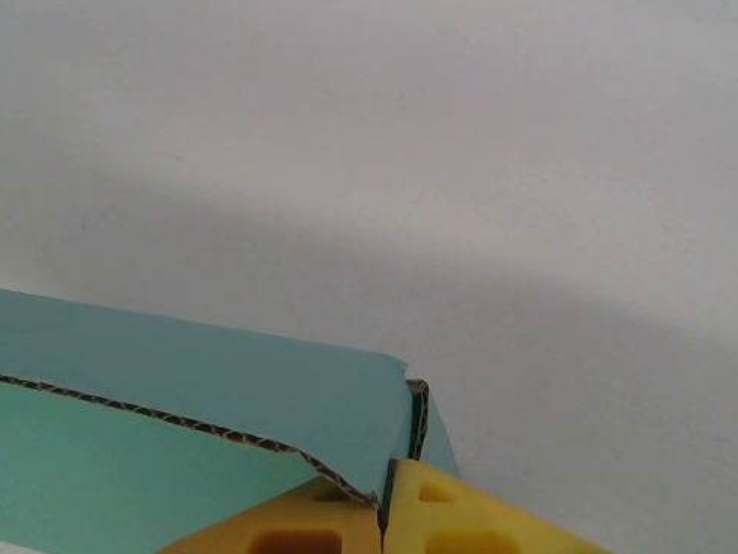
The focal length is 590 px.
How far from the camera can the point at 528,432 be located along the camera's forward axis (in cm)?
19.9

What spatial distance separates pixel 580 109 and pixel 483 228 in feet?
0.234

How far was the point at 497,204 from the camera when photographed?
0.238 m

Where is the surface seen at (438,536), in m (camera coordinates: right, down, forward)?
(0.008, 0.032, 0.071)

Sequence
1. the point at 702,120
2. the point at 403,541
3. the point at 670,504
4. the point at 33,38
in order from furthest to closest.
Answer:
the point at 33,38, the point at 702,120, the point at 670,504, the point at 403,541

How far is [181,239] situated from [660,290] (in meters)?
0.193

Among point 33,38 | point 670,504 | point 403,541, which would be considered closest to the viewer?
point 403,541

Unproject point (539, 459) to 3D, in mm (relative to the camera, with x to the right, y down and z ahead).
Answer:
(57, 61, 195)

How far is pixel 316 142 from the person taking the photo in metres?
0.266

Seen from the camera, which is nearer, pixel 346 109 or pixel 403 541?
pixel 403 541

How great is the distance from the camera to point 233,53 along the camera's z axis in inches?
11.77

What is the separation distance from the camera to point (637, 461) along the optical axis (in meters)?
0.189

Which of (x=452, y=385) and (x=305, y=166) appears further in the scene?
(x=305, y=166)

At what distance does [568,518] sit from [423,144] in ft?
0.517

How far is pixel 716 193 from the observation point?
22.4 cm

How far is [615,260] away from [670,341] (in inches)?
1.41

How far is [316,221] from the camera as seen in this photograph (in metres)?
0.249

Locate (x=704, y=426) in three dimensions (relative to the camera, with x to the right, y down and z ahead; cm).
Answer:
(11.1, 4.9, 19.0)

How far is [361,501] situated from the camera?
0.078 m

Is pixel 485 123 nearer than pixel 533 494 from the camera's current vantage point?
No

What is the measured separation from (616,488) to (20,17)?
0.385 m

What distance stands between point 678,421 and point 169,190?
22.5 cm

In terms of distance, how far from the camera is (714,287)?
0.209m
